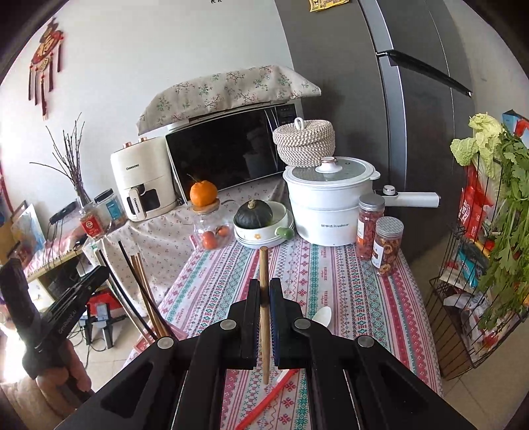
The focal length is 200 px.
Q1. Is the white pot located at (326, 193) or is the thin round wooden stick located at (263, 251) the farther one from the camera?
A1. Between the thin round wooden stick located at (263, 251) and the white pot located at (326, 193), the one that lies farther from the camera is the white pot.

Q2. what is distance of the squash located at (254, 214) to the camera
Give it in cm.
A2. The squash located at (254, 214) appears at a camera distance of 52.8 centimeters.

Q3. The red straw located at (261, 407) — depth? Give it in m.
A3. The camera is separated from the red straw located at (261, 407) by 0.219 meters.

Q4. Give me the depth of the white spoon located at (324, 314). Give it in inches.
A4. The white spoon located at (324, 314) lies at roughly 13.2 inches from the camera.

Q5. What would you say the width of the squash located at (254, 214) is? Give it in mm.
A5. The width of the squash located at (254, 214) is 99 millimeters.

